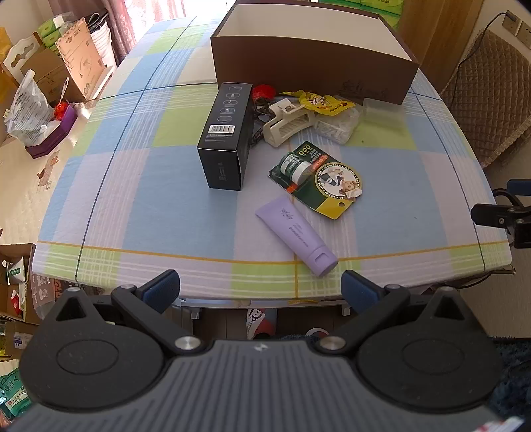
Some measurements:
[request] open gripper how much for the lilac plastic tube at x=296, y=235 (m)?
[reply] The lilac plastic tube at x=296, y=235 is approximately 0.035 m in width.
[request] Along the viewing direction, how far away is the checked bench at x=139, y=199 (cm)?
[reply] The z-distance from the camera to the checked bench at x=139, y=199 is 31.5 cm.
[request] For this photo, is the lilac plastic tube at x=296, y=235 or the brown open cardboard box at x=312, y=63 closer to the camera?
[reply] Between the lilac plastic tube at x=296, y=235 and the brown open cardboard box at x=312, y=63, the one more in the foreground is the lilac plastic tube.
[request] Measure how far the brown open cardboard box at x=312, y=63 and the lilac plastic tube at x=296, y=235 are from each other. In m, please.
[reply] As the crow flies, the brown open cardboard box at x=312, y=63 to the lilac plastic tube at x=296, y=235 is 0.272 m.
